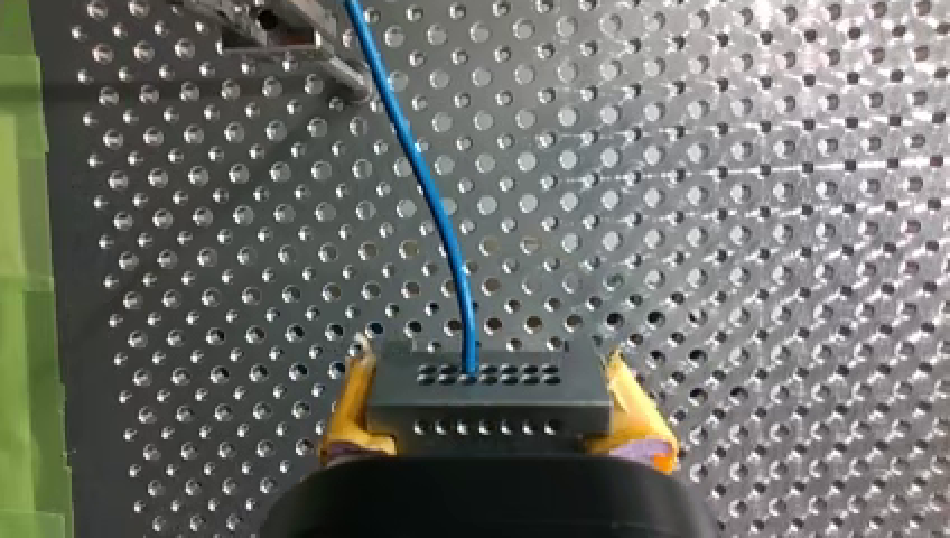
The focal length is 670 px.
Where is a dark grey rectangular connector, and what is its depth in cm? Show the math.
Position in the image: (523, 409)
Opposite edges: (370, 398), (610, 401)
Size in pixels = √((610 - 370)² + (401 - 398)²) = 240 px
Physical size ≈ 4.2 cm
Distance = focal length × physical size / size in pixels = 670 × 4.2 / 240 = 11.7 cm
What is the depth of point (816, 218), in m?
0.324
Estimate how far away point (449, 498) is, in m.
0.079
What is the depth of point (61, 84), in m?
0.327
